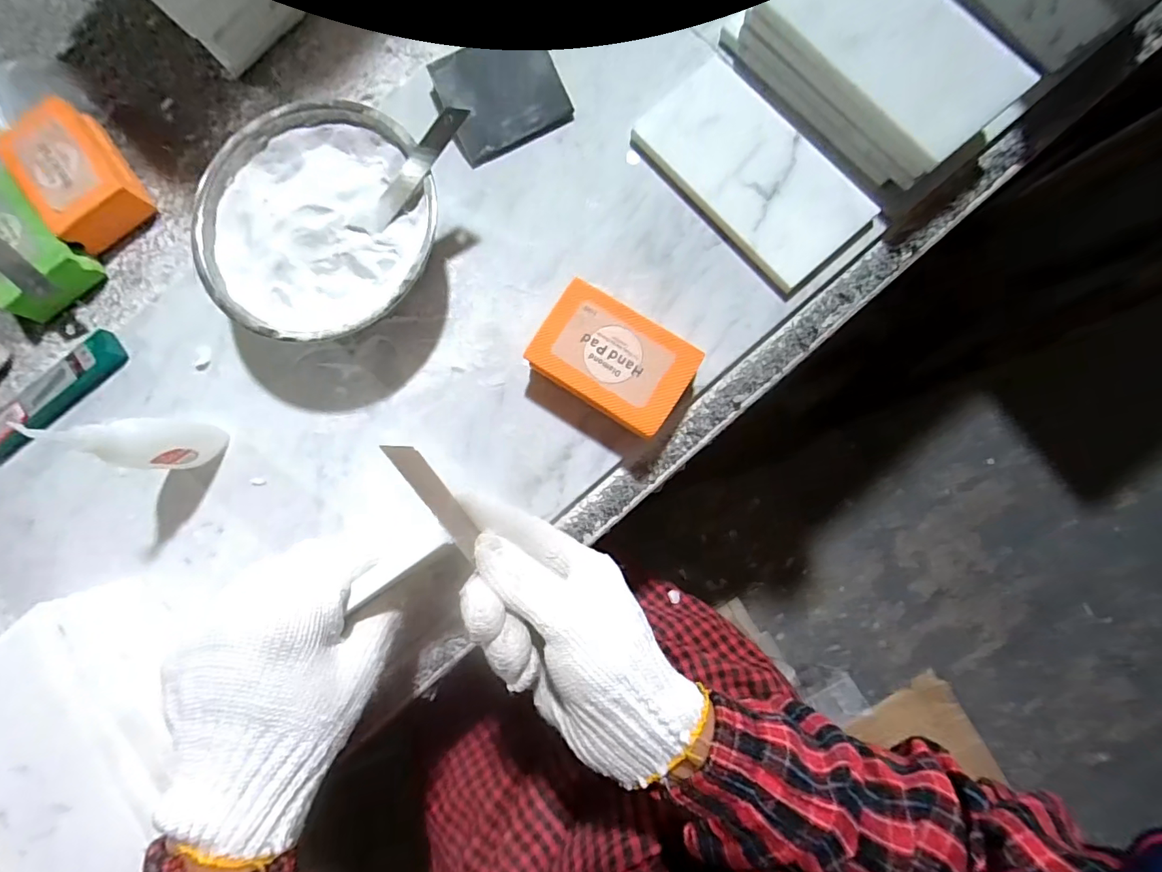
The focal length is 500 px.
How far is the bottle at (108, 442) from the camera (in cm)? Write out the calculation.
Endpoints: (22, 434), (229, 435)
Actual span ≈ 12.2 cm
Span in pixels = √((229 - 22)² + (435 - 434)²) = 207 px
Distance = focal length · actual span / span in pixels = 500 · 12.2 / 207 = 29.5 cm
